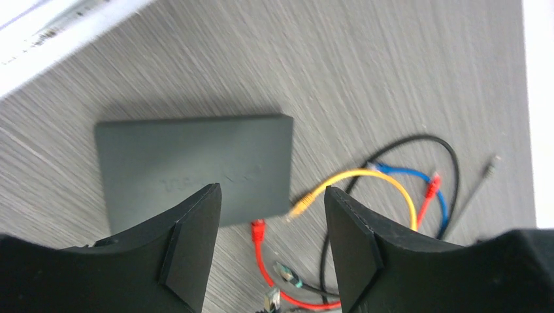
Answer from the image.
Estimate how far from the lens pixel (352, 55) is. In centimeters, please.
29.7 cm
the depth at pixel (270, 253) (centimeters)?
32.6 cm
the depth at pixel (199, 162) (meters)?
0.232 m
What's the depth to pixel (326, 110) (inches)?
11.9 in
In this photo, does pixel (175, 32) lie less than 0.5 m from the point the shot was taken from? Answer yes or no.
Yes
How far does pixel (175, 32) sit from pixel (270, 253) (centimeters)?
24.6 cm
